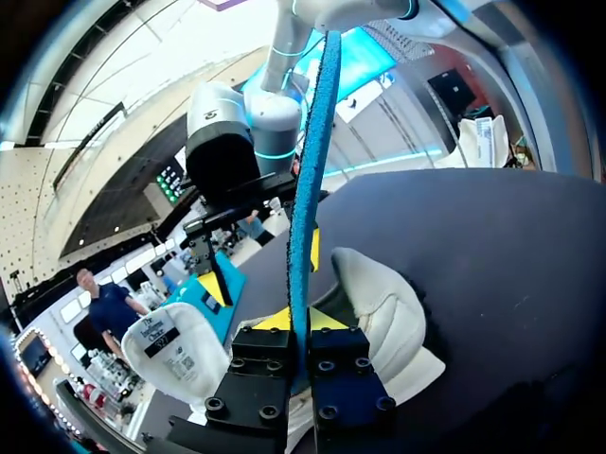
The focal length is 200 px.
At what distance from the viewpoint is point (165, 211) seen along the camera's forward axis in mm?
5829

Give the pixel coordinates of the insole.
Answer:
(308, 170)

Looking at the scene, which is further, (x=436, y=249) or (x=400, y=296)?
(x=436, y=249)

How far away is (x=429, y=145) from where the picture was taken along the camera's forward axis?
2600 mm

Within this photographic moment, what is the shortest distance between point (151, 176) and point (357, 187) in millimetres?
7192

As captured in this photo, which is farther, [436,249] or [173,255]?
[173,255]

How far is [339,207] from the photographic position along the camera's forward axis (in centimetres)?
67.7

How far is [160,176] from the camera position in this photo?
5.520 m

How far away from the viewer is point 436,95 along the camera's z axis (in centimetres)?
105.0

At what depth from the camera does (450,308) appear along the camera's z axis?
141 mm

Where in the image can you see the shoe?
(383, 306)

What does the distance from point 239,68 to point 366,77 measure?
527.9 centimetres

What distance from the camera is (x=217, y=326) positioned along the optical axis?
395mm

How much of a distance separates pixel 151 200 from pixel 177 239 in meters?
1.717

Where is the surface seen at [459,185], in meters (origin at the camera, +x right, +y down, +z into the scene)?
(0.289, -0.084, 0.274)

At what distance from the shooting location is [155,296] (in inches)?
172.93

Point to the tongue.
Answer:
[175,344]

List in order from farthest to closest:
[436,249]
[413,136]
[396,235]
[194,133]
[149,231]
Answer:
[149,231], [413,136], [396,235], [436,249], [194,133]

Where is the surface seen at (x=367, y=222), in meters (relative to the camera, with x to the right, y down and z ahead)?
(0.149, -0.020, 0.431)

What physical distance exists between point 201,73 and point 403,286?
21.182 ft
